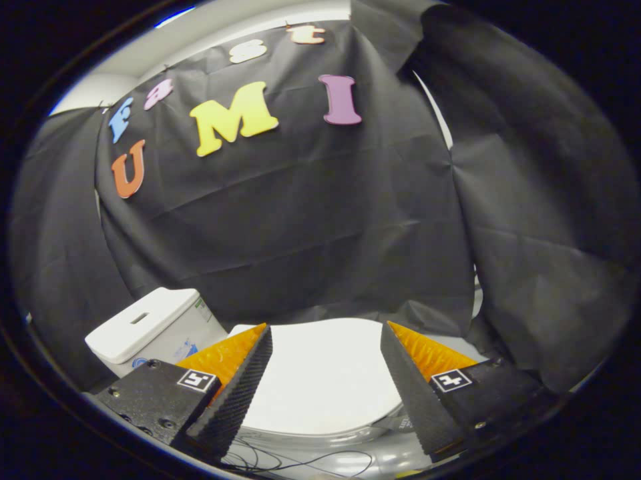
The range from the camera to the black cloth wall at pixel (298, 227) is 0.937 m.
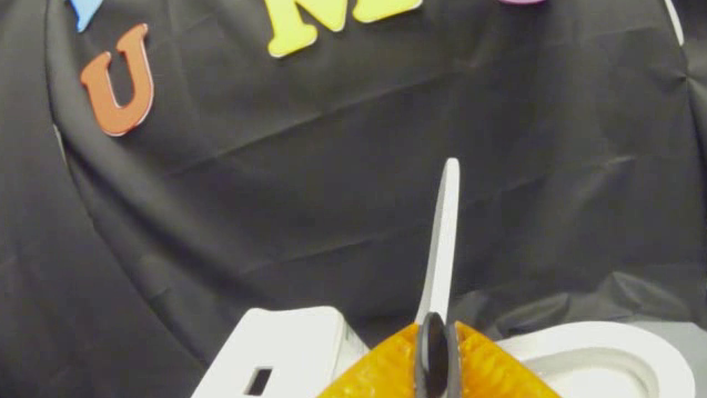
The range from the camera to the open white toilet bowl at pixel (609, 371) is 0.423 m.
